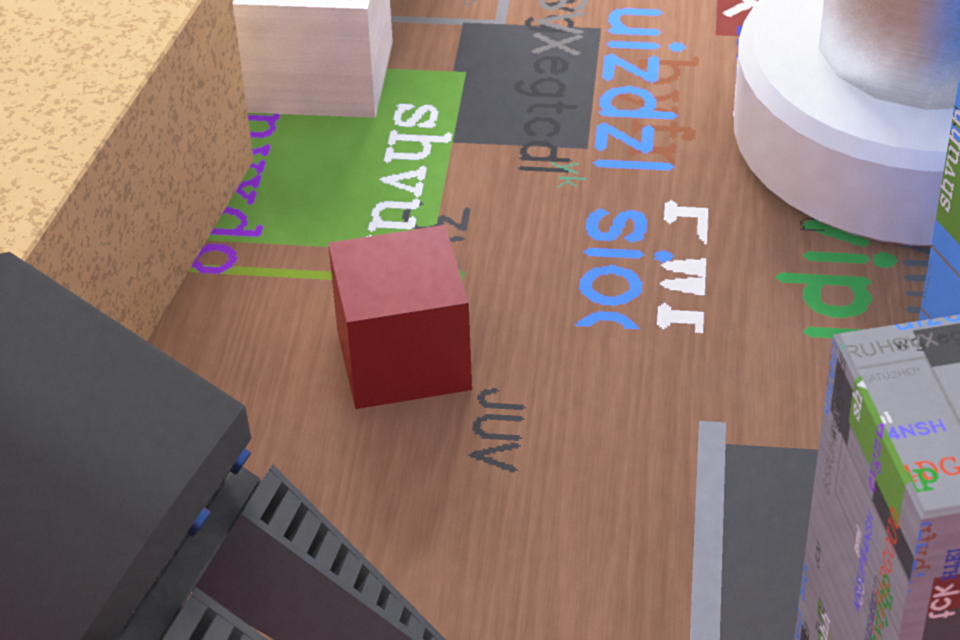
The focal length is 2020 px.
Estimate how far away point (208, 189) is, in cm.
58.9
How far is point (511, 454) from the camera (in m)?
0.529
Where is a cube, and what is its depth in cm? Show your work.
Position in the image: (401, 316)
Endpoints: (390, 233), (415, 399)
Apparent size = √((415 - 390)² + (399 - 233)²) = 168 px
Actual size ≈ 4.5 cm
Distance = focal length × actual size / apparent size = 2020 × 4.5 / 168 = 54.1 cm
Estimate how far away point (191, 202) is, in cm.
57.8
